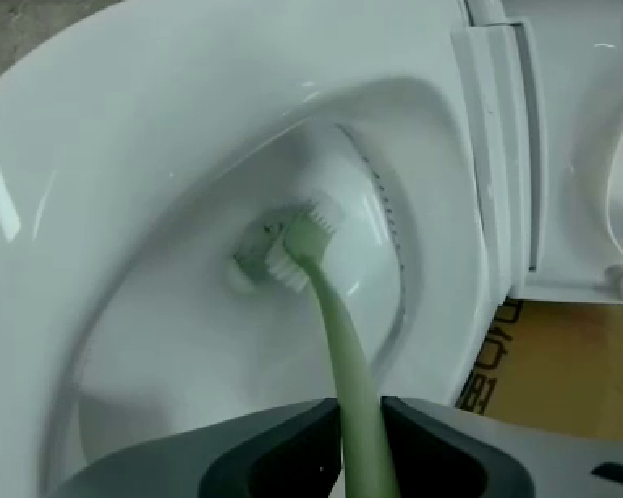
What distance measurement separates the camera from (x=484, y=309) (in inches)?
10.00

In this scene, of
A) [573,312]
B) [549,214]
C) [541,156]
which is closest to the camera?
[541,156]

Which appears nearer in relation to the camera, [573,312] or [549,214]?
[549,214]

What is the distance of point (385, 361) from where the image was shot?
0.946 ft

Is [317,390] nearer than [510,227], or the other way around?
[510,227]

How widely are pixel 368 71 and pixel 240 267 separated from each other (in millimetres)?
319

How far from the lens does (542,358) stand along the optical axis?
9.08 inches

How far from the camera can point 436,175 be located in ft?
0.722

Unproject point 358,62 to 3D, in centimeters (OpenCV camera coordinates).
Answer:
(1.6, -7.8, 8.9)

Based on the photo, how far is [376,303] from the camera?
1.148ft

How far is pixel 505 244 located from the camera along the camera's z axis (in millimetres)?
236

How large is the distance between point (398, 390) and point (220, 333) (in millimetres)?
239

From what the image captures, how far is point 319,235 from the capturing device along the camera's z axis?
10.72 inches

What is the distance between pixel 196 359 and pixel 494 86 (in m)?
0.423

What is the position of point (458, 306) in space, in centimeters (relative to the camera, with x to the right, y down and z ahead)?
(17.6, 6.8, 25.5)

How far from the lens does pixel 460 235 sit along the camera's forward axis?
24.1 centimetres

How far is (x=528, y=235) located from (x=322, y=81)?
0.325 meters

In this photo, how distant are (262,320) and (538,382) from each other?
0.406 metres

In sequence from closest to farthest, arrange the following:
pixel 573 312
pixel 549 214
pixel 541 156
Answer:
pixel 541 156 → pixel 549 214 → pixel 573 312

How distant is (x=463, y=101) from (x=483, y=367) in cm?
34.0

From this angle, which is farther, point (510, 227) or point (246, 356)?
point (246, 356)

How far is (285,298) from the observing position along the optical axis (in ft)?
1.237

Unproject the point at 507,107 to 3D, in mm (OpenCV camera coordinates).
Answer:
(173, -140, 169)
